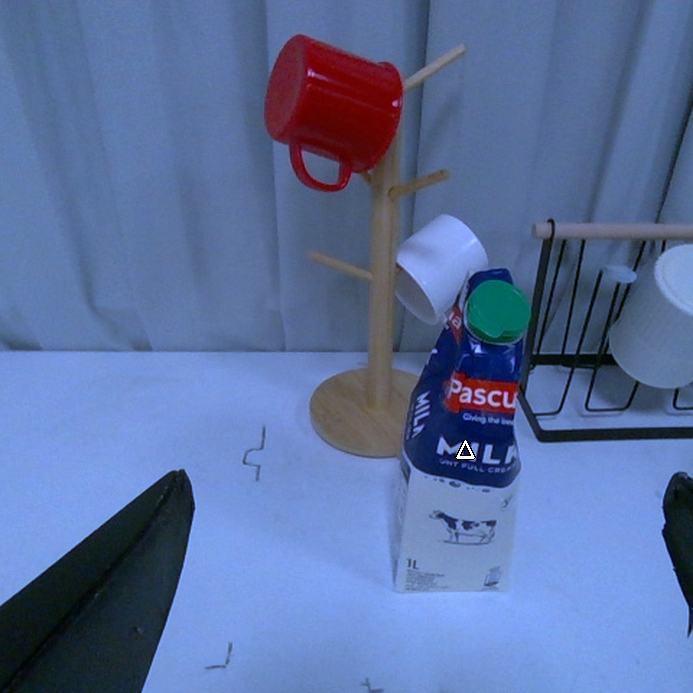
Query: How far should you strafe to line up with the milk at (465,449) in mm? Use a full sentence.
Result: The lateral move that lines the hand up with the milk at (465,449) is 45 millimeters right.
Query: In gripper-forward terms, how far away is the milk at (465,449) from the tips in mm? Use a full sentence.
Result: The along-axis distance from the fingertips to the milk at (465,449) works out to 164 millimeters.
